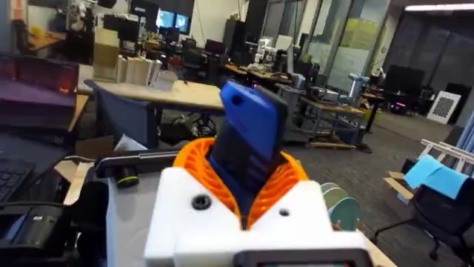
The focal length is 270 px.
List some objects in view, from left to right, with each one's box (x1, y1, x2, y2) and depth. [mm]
- black keyboard: [0, 159, 35, 202], 603 mm
- black office chair: [12, 19, 36, 56], 2225 mm
- wooden desk: [28, 32, 66, 51], 3371 mm
- wooden desk: [77, 65, 224, 114], 2029 mm
- black office chair: [84, 80, 158, 148], 1352 mm
- black office chair: [181, 49, 204, 82], 4167 mm
- black monitor: [204, 39, 226, 55], 4707 mm
- wooden desk: [225, 64, 247, 75], 4210 mm
- wooden desk: [301, 96, 364, 116], 3738 mm
- black office chair: [371, 178, 474, 266], 1769 mm
- black monitor: [384, 65, 424, 96], 5682 mm
- light blue cloth: [404, 155, 468, 200], 1857 mm

